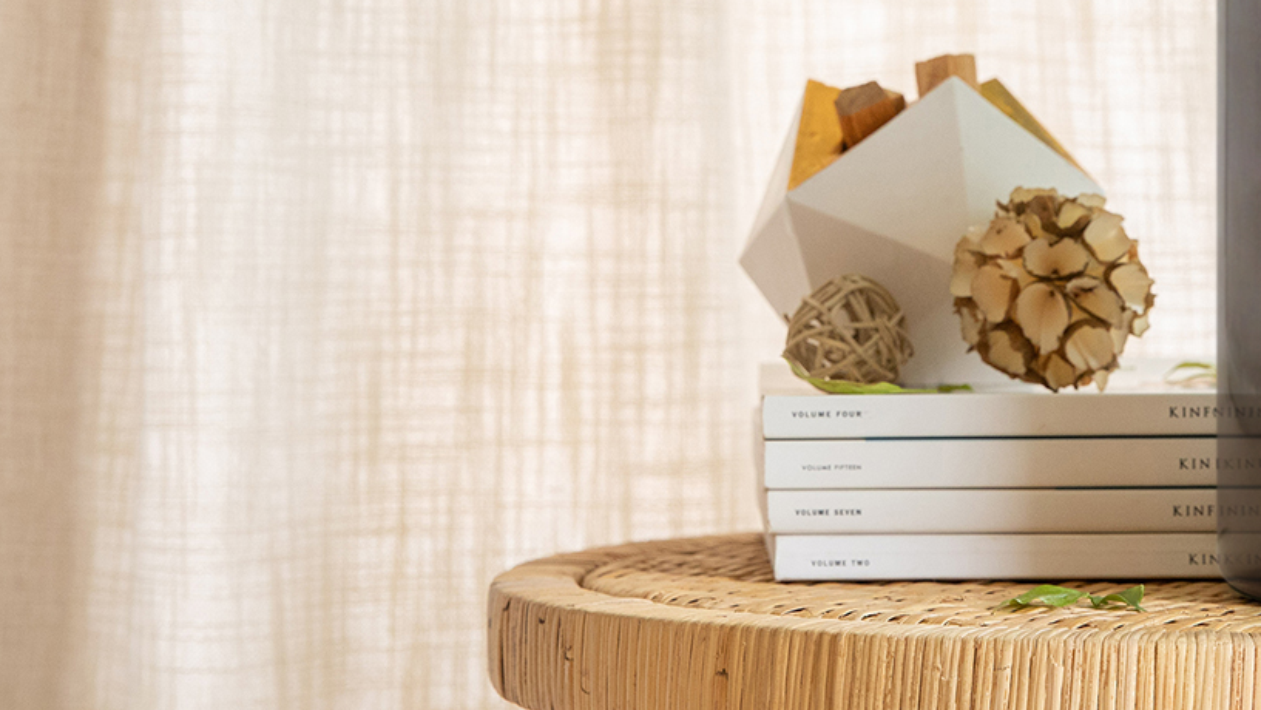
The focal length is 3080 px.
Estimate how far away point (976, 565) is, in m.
0.895
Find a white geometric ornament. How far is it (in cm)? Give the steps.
Position in the image: (903, 218)
Opposite edges: (766, 297), (1034, 139)
Span in the image = sqrt((1034 - 766)**2 + (297 - 139)**2) = 311 px
Real span ~ 10.1 cm
Depth = focal length * real span / span in the image = 3080 * 10.1 / 311 = 100.0 cm
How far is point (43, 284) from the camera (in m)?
1.247
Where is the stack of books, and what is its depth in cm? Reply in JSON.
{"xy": [1141, 485], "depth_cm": 90.0}
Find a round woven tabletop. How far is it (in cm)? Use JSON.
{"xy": [1243, 659], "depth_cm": 77.8}
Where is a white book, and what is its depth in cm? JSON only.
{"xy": [1156, 554], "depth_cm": 89.5}
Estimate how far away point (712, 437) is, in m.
1.263
